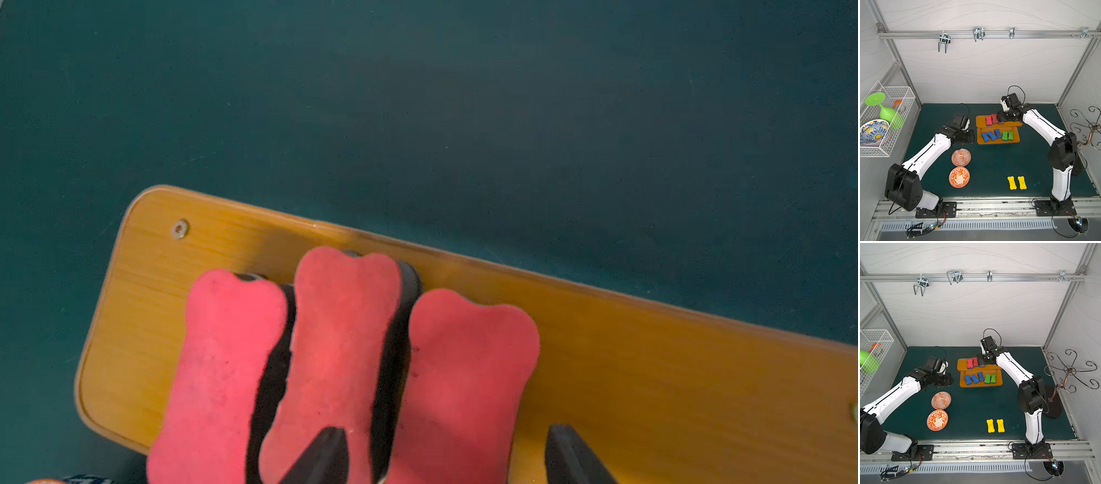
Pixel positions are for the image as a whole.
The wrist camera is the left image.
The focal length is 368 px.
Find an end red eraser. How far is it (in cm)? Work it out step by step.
Pixel: (459, 394)
Opposite edges: (398, 425), (511, 446)
Size in the image = sqrt((511 - 398)^2 + (446 - 425)^2) = 115 px
Actual size: about 3.2 cm
Depth = focal length * actual size / size in the image = 368 * 3.2 / 115 = 10.2 cm
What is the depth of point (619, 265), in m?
0.256
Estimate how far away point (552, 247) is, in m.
0.268
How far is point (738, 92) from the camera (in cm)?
26.1
